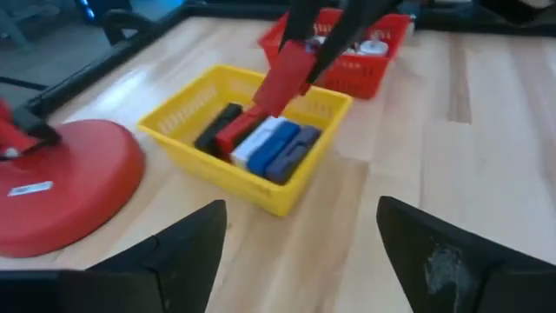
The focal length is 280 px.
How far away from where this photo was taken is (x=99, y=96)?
0.387 meters

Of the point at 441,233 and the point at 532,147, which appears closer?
the point at 441,233

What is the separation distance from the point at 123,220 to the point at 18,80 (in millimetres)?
3060

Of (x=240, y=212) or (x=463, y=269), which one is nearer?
(x=463, y=269)

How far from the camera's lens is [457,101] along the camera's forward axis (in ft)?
1.008

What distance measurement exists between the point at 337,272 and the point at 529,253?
0.433ft

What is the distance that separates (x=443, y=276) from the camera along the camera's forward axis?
2.78 inches

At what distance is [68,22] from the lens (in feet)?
10.797

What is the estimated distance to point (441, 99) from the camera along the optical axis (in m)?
0.312

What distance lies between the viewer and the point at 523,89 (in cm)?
31.0

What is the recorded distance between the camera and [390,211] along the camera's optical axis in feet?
0.316

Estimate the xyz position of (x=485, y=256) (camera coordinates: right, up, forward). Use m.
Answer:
(0.046, -0.022, 0.062)

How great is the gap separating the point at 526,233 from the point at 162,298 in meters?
0.247

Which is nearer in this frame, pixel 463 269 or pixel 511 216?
pixel 463 269

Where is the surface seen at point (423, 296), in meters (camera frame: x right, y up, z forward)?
(0.041, -0.039, 0.079)

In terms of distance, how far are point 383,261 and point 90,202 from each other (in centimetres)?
23.3

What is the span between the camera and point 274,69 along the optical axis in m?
0.146
